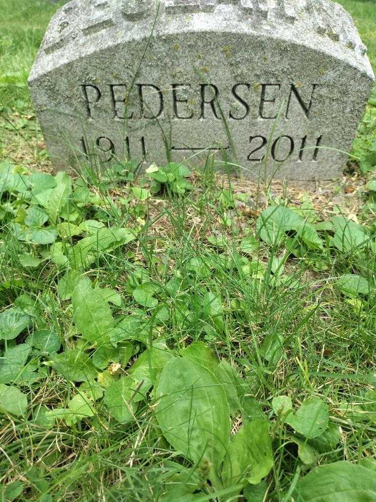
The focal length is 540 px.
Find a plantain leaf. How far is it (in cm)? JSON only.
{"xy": [194, 414], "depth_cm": 43.8}
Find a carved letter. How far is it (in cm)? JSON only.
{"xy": [240, 101], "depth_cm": 66.4}
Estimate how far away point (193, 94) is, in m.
0.658
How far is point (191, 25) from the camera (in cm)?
61.3
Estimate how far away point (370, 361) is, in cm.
49.3
